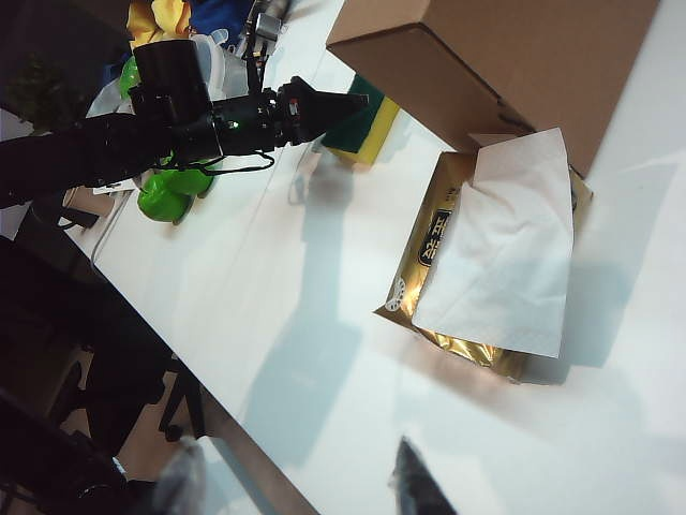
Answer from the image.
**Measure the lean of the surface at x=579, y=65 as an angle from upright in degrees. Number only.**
0

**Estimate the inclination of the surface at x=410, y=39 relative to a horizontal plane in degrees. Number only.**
89

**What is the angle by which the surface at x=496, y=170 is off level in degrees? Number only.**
23

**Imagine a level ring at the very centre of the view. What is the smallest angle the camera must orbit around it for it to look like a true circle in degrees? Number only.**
53

